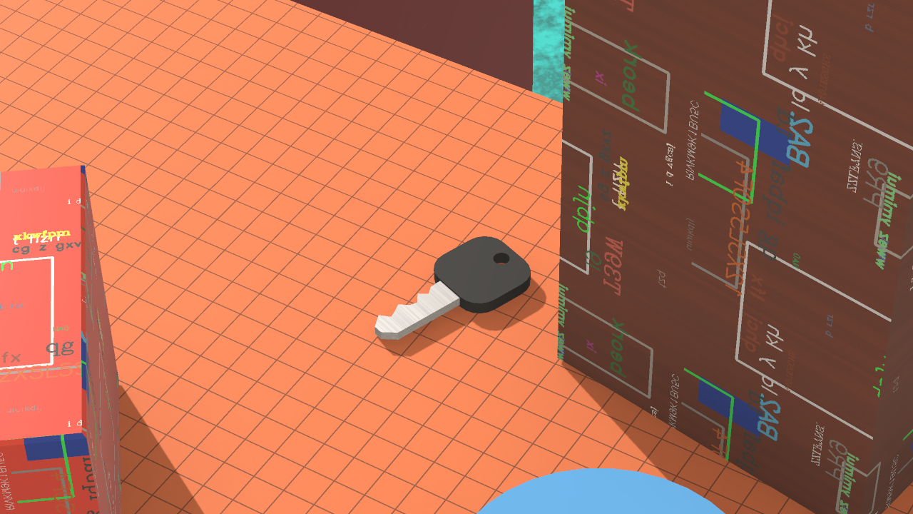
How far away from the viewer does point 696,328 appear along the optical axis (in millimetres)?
519

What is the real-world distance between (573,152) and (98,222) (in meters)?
0.14

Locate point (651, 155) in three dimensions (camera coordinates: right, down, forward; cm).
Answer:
(4.0, -2.1, 49.8)

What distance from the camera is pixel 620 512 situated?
0.50m

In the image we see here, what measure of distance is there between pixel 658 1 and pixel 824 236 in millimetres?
56

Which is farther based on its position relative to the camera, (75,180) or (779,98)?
(75,180)

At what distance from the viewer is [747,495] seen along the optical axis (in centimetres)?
53.1

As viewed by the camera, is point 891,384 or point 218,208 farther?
point 218,208

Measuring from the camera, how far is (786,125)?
1.526 feet

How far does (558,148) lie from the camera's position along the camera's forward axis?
61.6cm

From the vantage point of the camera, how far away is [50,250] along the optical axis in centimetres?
49.3

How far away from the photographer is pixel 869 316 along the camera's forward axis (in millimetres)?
479

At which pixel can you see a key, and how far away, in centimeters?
(463, 285), 57.5 centimeters

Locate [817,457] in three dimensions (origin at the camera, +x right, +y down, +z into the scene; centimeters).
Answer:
(7.7, 4.3, 51.5)

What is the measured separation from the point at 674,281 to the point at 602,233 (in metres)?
0.02

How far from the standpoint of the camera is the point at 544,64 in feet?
6.77

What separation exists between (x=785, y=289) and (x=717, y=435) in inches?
2.16

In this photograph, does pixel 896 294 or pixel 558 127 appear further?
pixel 558 127
